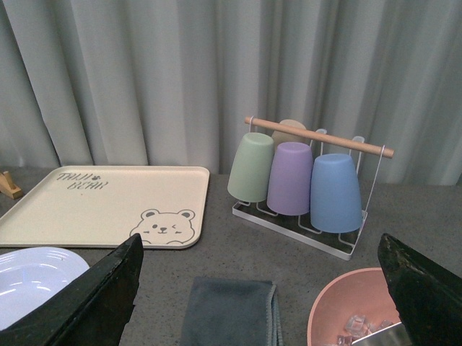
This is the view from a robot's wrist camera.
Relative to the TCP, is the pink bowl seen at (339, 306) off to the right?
yep

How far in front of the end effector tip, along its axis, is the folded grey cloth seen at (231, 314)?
approximately 0.156 m

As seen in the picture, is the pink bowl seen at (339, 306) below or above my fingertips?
below

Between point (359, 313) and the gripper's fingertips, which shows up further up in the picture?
the gripper's fingertips

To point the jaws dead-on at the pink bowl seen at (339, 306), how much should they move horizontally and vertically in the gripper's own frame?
right by 0.111 m; down by 0.212 m

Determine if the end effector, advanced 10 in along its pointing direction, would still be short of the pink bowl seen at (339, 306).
nope

